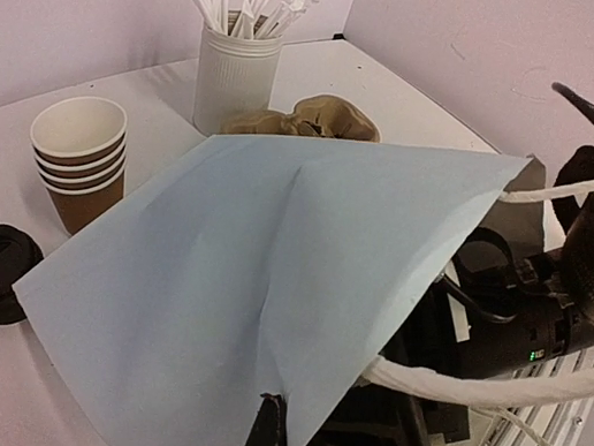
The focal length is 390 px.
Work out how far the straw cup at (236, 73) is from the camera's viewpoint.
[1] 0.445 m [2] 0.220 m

1

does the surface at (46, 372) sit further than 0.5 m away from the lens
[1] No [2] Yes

1

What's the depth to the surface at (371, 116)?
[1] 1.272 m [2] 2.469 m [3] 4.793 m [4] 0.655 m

4

